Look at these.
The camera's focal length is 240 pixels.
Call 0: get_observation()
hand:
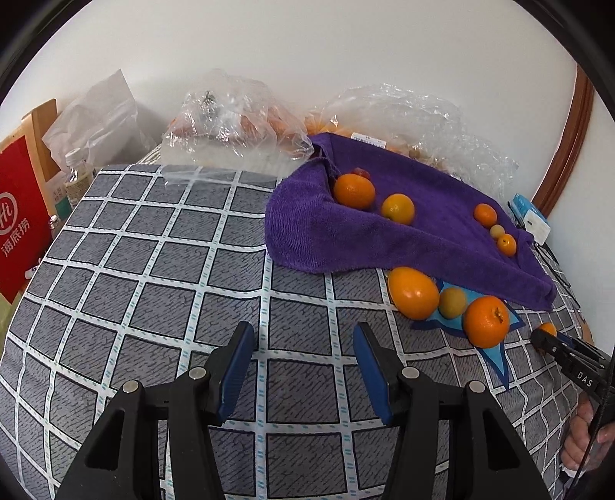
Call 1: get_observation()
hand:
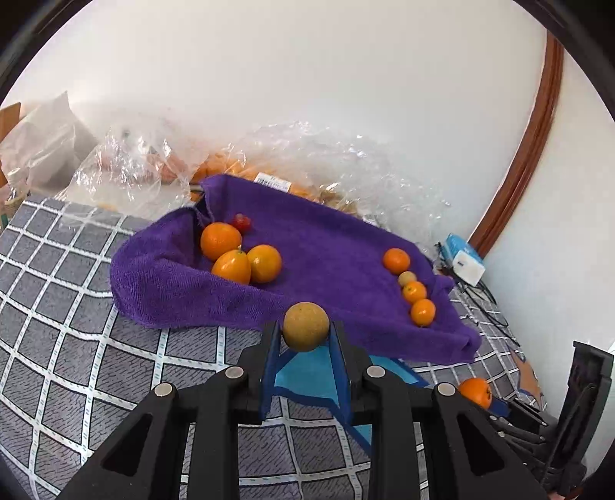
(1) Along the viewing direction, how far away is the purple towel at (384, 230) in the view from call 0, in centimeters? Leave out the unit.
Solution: 15.7
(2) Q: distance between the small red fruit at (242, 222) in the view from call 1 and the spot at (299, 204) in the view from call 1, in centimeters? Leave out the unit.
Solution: 10.5
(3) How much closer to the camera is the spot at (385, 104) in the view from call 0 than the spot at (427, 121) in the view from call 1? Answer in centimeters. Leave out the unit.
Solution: 7.1
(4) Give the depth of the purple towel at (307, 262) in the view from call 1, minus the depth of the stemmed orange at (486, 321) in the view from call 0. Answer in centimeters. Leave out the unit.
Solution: 14.0
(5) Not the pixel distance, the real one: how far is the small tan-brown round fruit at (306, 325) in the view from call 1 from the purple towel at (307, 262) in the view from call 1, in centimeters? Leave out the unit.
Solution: 15.8
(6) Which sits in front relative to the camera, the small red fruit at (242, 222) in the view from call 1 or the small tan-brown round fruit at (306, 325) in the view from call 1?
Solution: small tan-brown round fruit
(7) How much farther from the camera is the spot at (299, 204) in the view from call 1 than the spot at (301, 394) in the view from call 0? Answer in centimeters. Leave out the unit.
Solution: 21.9
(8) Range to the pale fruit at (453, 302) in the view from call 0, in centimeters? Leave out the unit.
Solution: 15.0
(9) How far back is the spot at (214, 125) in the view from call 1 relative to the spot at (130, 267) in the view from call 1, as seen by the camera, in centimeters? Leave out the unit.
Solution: 23.9
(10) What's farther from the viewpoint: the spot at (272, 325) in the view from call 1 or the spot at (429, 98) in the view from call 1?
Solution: spot at (429, 98) in the view from call 1
